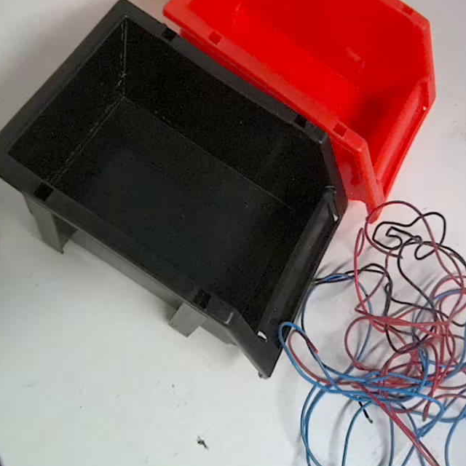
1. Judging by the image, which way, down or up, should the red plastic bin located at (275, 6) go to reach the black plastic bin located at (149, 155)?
Down.
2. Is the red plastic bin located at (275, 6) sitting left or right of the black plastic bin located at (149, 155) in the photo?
Right.
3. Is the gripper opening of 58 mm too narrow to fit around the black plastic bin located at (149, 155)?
Yes.
